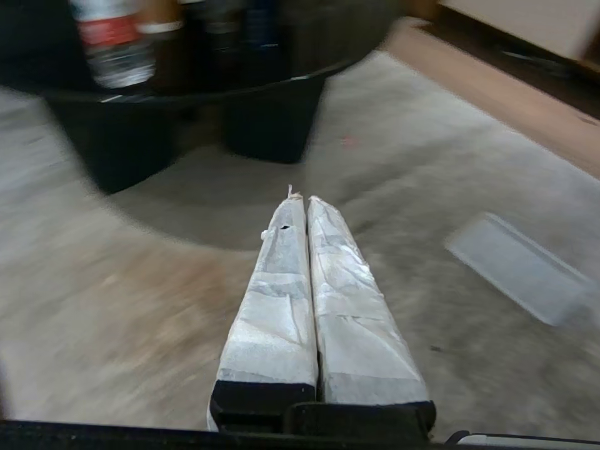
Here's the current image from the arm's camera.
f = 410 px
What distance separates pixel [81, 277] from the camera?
Roughly 83.6 centimetres.
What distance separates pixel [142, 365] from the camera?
Roughly 72.4 centimetres.
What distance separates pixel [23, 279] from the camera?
Roughly 81.9 centimetres.
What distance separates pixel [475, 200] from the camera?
Roughly 111.3 centimetres.
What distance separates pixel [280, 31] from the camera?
Roughly 73.0 centimetres.
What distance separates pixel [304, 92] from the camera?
Roughly 96.2 centimetres.
